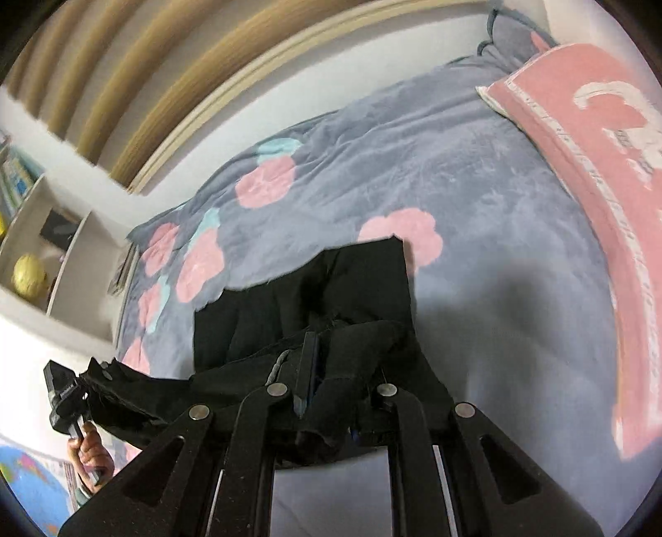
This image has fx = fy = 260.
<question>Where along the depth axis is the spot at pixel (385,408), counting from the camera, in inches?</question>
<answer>approximately 2.9 in</answer>
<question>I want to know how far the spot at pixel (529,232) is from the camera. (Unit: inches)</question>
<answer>approximately 11.5 in</answer>
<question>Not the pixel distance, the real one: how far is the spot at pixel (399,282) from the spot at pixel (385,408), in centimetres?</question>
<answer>approximately 29.5 cm</answer>
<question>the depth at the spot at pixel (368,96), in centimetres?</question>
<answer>approximately 56.5 cm</answer>
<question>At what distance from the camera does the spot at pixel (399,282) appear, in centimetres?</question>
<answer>approximately 35.6 cm</answer>
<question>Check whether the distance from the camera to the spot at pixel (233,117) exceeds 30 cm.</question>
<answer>yep</answer>
